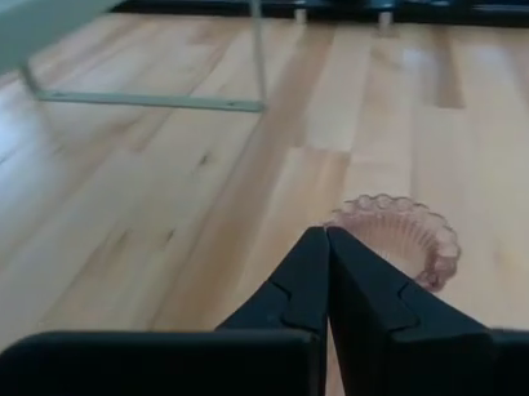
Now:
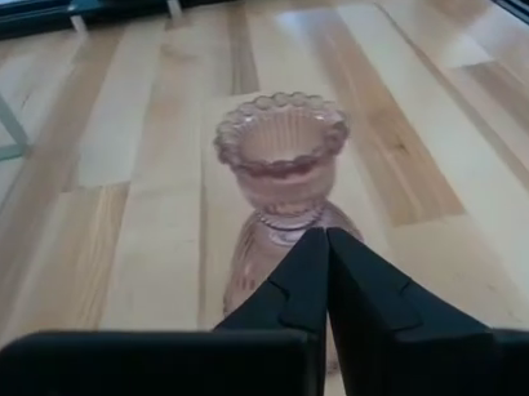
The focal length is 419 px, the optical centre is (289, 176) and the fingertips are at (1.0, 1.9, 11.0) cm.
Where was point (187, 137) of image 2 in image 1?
[398, 130]
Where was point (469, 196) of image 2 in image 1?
out of view
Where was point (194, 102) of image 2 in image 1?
[403, 104]
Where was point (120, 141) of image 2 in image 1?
[340, 119]
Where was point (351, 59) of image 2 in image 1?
out of view
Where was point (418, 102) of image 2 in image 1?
out of view
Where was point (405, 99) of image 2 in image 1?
out of view
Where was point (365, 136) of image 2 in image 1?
out of view
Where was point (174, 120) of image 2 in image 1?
[386, 114]
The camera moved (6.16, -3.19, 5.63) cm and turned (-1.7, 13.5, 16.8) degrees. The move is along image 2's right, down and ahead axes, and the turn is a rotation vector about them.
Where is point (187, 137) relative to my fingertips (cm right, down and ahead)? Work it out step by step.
Match in image 1: (398, 130)
Lens distortion: small
With the camera's turn undone = (398, 130) rotated by (1.7, -13.5, -16.8) degrees = (279, 104)
Parallax in x = 279 - 187 = 92 px
Pixels from centre = 279 - 289 = -10 px
Depth = (focal length · move right - pixels from centre · move ahead) / parallax = (419 · 6.16 - (-10) · 5.63) / 92 = (2581.04 - (-56.3)) / 92 = 2637.34 / 92 = 28.7 cm
Right of the camera = (x - centre x) · depth / focal length = (187 - 289) · 28.7 / 419 = -7.0 cm
Down from the camera = (y - centre y) · depth / focal length = (137 - 176) · 28.7 / 419 = -2.7 cm
From the fingertips = (right, down, depth) - fingertips = (-7.0, -2.7, 28.7) - (1.0, 1.9, 11.0) = (-8.0, -4.6, 17.7) cm
Would the fingertips close on that exact spot? no
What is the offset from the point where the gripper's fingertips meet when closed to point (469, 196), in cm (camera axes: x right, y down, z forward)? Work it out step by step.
Match in image 1: out of view, so can't triangulate
Depth by eye ≈ 21.4 cm
Right of the camera = (x - centre x) · depth / focal length = (469 - 289) · 21.4 / 419 = 9.2 cm
Down from the camera = (y - centre y) · depth / focal length = (196 - 176) · 21.4 / 419 = 1.0 cm
From the fingertips = (right, down, depth) - fingertips = (9.2, 1.0, 21.4) - (1.0, 1.9, 11.0) = (8.2, -0.9, 10.4) cm
Would the fingertips close on that exact spot? no
